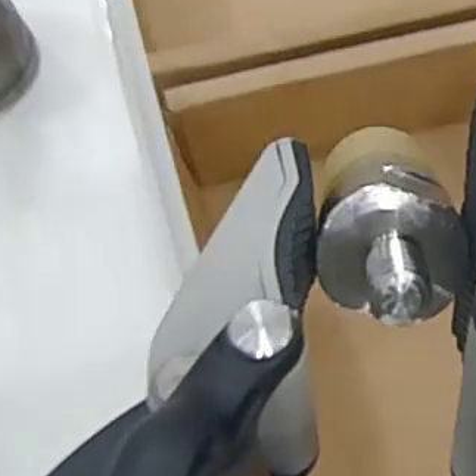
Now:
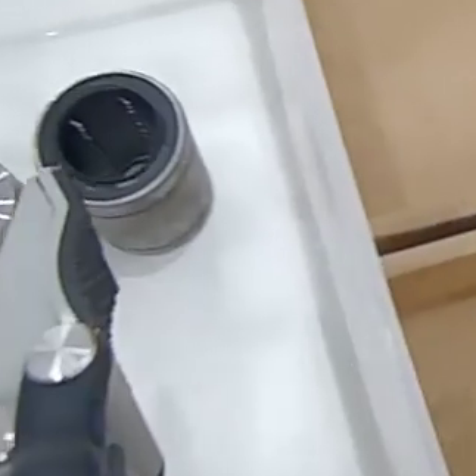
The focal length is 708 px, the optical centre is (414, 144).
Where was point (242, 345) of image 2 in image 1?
[63, 209]
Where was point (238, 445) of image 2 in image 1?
[53, 308]
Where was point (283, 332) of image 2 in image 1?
[108, 196]
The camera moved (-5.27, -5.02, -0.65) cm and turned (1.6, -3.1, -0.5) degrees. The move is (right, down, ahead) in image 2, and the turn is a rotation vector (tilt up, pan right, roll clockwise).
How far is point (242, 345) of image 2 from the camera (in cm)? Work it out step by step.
Same point in image 1: (63, 209)
Lens distortion: small
Without the rotation = (63, 209) rotated by (-1.6, 3.1, 0.5) degrees = (108, 224)
Disparity in x = 108 - 242 = -134 px
Pixels from centre = 108 - 414 = -306 px
Depth = (focal length * move right - pixels from centre * move ahead) / disparity = (708 * (-5.27) - (-306) * (-0.65)) / (-134) = (-3731.16 - 198.9) / (-134) = -3930.06 / (-134) = 29.3 cm
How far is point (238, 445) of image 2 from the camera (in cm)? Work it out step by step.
Same point in image 1: (53, 308)
Lens distortion: small
Without the rotation = (53, 308) rotated by (-1.6, 3.1, 0.5) degrees = (96, 322)
Disparity in x = 96 - 238 = -142 px
Pixels from centre = 96 - 414 = -318 px
Depth = (focal length * move right - pixels from centre * move ahead) / disparity = (708 * (-5.27) - (-318) * (-0.65)) / (-142) = (-3731.16 - 206.7) / (-142) = -3937.86 / (-142) = 27.7 cm
